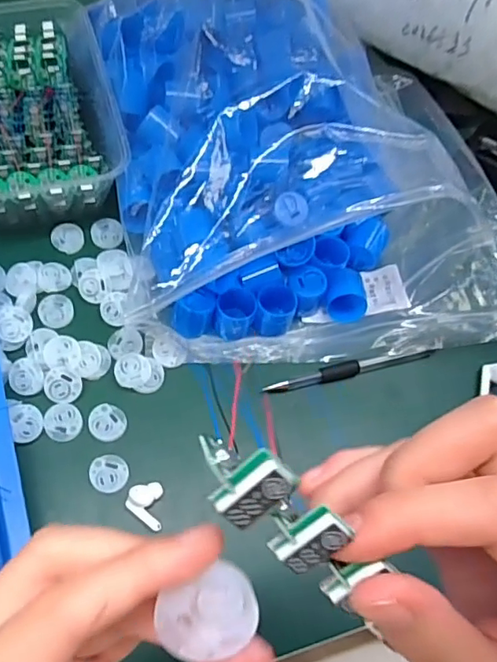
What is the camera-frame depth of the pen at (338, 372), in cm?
39.8
